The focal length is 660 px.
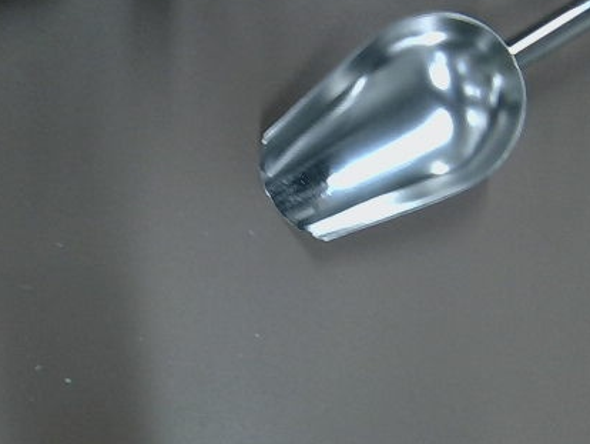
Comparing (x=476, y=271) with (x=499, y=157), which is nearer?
(x=499, y=157)

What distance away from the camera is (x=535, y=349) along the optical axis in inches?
16.17

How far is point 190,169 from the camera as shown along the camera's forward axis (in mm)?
387

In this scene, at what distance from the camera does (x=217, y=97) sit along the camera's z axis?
0.387m

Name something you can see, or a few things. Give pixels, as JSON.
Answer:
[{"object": "metal scoop", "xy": [401, 129]}]

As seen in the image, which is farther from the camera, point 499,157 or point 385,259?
point 385,259

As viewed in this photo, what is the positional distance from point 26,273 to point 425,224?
0.788 ft

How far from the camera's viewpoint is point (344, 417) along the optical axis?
1.323ft

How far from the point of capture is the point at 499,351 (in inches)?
16.10

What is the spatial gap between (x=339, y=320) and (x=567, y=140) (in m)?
0.171

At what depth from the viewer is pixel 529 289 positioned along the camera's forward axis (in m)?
0.408

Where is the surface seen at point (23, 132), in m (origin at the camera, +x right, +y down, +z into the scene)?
(-0.159, -0.053, 0.379)

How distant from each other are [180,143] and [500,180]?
191 millimetres

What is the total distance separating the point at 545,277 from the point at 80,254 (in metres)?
0.279

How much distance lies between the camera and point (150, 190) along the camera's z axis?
0.386 metres

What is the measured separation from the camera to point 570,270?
41.0cm

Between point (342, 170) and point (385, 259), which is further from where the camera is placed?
point (385, 259)

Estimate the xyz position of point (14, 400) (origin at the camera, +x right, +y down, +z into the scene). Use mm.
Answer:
(-171, 108, 385)
